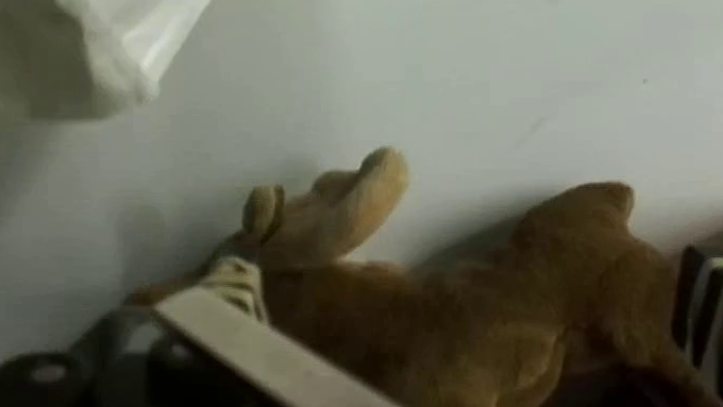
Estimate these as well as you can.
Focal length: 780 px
<question>Which is farther from the spot the photo was taken from, pixel <12, 272> or pixel <610, 217>?</question>
<answer>pixel <12, 272></answer>
<question>Compare the depth of pixel <87, 160> and pixel <640, 348>; which is closer to the camera?</question>
<answer>pixel <640, 348></answer>
<question>need distance pixel <687, 225> to pixel <610, 217>
Give it in millimeters. Just the number.</question>
<answer>34</answer>
